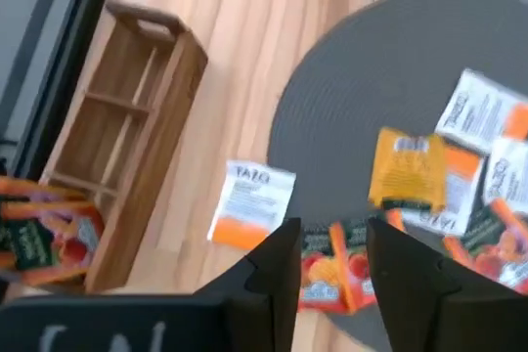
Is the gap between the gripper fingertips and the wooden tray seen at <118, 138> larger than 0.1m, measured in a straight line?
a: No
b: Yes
b: Yes
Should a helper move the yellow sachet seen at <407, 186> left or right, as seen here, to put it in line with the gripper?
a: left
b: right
a: left
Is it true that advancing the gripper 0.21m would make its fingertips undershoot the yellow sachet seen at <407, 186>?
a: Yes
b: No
b: No
